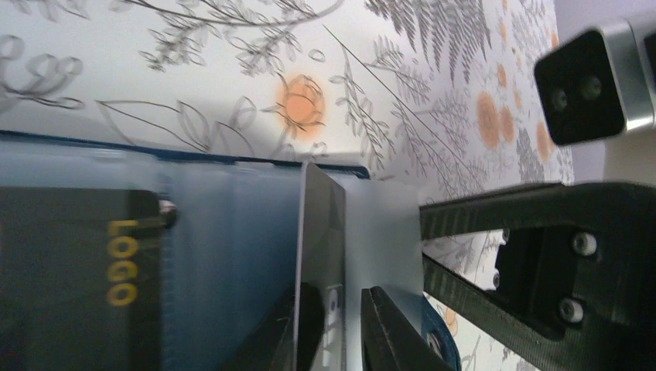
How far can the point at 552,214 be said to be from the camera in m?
0.105

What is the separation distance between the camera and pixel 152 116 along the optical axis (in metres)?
0.080

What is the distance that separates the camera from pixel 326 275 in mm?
87

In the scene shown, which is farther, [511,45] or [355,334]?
[511,45]

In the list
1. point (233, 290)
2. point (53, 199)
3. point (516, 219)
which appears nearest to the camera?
point (53, 199)

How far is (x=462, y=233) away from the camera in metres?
0.115

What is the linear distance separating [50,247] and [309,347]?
5.5 centimetres

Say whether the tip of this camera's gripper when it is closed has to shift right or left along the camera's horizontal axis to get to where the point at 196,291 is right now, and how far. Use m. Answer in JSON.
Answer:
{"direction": "left", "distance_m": 0.034}

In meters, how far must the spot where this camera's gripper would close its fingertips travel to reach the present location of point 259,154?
0.049

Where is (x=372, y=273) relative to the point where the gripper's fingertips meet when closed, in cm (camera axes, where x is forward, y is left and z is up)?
(1.3, -1.2, 0.6)

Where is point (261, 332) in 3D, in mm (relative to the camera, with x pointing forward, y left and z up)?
(66, 14, -29)

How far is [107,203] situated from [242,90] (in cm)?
4.8

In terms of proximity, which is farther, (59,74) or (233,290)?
(233,290)

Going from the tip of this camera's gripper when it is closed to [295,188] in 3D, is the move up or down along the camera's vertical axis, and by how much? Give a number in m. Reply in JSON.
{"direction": "up", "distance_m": 0.033}

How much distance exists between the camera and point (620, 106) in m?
0.115

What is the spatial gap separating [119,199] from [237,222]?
30 millimetres

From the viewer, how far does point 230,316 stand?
0.285ft

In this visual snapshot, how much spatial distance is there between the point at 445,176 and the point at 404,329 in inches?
5.14

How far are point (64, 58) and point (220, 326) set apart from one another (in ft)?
0.230

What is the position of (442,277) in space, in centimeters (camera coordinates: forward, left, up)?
(11.6, -3.9, -3.2)

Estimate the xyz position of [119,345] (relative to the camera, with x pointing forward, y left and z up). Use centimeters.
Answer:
(6.6, 4.2, -3.2)

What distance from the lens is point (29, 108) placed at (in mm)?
64

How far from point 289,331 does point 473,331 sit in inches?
6.38

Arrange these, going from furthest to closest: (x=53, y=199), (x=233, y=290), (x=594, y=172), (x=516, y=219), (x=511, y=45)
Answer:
(x=594, y=172)
(x=511, y=45)
(x=516, y=219)
(x=233, y=290)
(x=53, y=199)

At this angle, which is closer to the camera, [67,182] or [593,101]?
[67,182]

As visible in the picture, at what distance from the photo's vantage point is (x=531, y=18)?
1.149 ft

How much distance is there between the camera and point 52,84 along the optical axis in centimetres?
6.7
